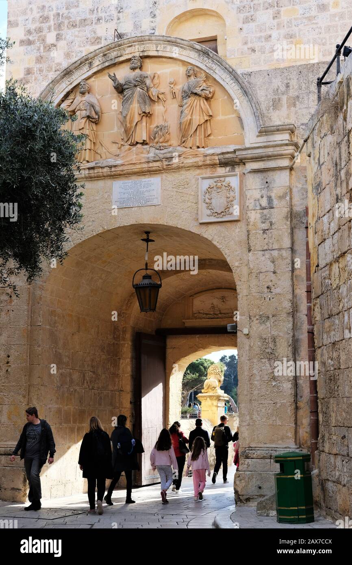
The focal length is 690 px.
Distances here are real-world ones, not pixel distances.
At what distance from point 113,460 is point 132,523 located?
1823 millimetres

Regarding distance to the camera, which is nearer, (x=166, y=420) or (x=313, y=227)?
(x=313, y=227)

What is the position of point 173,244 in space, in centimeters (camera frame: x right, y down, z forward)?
(-4, -65, 1184)

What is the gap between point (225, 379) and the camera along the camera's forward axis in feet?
253

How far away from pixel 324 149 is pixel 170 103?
3732 mm

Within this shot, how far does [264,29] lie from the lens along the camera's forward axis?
1258 centimetres

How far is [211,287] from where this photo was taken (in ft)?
50.1

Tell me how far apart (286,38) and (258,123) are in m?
3.20

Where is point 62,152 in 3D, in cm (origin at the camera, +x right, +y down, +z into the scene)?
(-143, -164, 864)

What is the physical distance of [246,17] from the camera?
1274cm

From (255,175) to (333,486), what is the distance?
4705mm

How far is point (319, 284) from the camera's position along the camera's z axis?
26.4 ft

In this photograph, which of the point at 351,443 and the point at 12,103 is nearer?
the point at 351,443

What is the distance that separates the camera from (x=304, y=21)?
40.7 ft

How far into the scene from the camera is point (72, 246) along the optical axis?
10.8 m

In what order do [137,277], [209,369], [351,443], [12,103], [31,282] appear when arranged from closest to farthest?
[351,443], [12,103], [31,282], [137,277], [209,369]

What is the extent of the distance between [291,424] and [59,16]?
9.27 meters

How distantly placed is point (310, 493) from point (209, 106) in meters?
5.95

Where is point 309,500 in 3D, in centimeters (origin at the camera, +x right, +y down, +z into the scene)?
(146, 238, 752)

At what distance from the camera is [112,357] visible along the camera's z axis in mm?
13227

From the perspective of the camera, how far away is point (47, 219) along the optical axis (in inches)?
339

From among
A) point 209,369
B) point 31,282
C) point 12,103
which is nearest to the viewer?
point 12,103
